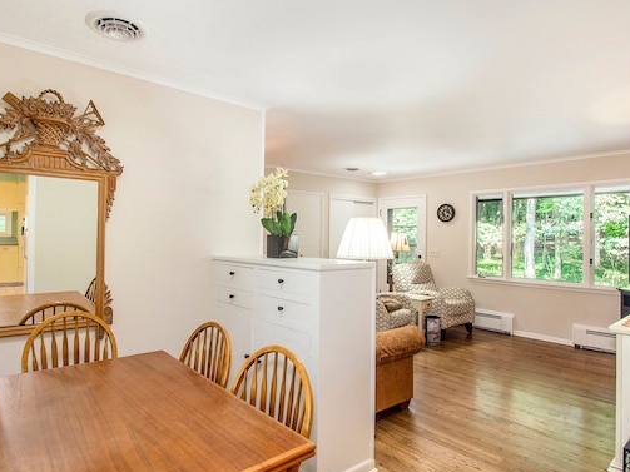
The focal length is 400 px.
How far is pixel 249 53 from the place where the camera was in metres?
2.32

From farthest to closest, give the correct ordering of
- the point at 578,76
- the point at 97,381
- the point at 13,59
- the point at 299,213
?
the point at 299,213, the point at 578,76, the point at 13,59, the point at 97,381

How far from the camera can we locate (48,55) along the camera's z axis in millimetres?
2199

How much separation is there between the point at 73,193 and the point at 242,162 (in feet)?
4.10

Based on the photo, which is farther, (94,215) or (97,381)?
(94,215)

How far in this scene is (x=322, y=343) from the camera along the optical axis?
2.06 m

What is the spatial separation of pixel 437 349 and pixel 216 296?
3273 mm

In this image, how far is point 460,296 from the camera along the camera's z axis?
5893 mm

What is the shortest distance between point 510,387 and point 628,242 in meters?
2.61

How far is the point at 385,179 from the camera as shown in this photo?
741cm

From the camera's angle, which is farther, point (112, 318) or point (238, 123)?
point (238, 123)

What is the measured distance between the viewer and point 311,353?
6.79ft

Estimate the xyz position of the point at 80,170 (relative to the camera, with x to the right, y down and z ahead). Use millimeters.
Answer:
(-1409, -391, 2287)

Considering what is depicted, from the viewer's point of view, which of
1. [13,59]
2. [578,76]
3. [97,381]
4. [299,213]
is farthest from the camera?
[299,213]

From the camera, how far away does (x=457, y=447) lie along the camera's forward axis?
269 cm

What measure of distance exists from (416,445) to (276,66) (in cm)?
265

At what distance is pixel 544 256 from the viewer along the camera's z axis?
5.74m

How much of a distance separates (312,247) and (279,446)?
5.40 metres

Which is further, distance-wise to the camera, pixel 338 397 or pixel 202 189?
pixel 202 189

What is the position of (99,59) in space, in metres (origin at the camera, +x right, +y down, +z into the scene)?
(-1.32, -1.08, 2.35)

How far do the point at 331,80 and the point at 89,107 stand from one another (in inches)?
61.7

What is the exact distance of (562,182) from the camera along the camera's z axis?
215 inches

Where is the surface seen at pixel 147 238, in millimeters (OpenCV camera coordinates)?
(-1130, 17, 2579)
